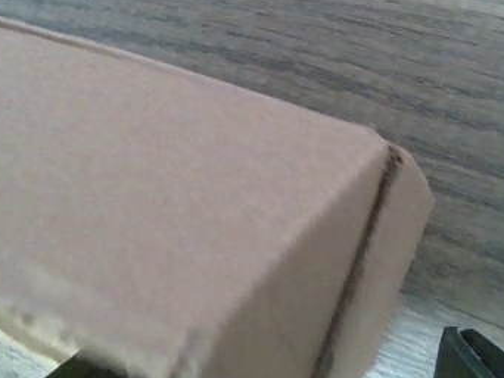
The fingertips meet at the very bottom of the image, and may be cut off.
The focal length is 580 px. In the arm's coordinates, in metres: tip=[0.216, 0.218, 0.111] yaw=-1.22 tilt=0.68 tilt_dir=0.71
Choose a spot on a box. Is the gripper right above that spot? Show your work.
Box: pixel (193, 230)
Where the gripper would land: (372, 316)
Gap right in the image ≈ -0.005 m
Gap up in the image ≈ 0.021 m
Image right, in the arm's axes = (cos(yaw), sin(yaw)) = (cos(-1.22), sin(-1.22)) = (0.344, -0.939)
Image up, in the arm's axes = (-sin(yaw), cos(yaw)) = (0.939, 0.344)
Move = gap right × image right + gap up × image up = -0.005 × (0.344, -0.939) + 0.021 × (0.939, 0.344) = (0.018, 0.012) m
Target = tip + move = (0.216, 0.218) + (0.018, 0.012) = (0.234, 0.230) m
Length of the move = √(0.018² + 0.012²) = 0.022 m
Lined up (within 0.02 m)? 0.022 ≥ 0.02, so no
